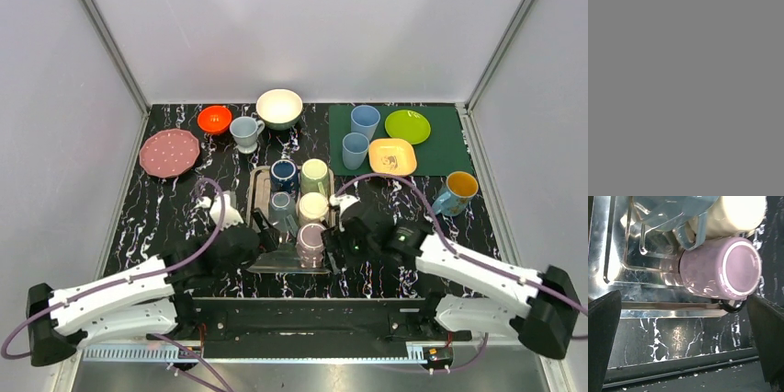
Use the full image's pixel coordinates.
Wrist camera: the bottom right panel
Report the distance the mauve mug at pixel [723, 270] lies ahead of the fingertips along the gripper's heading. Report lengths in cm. About 8.8 centimetres, forward only.
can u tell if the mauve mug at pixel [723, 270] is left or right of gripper Pretty sure it's right.
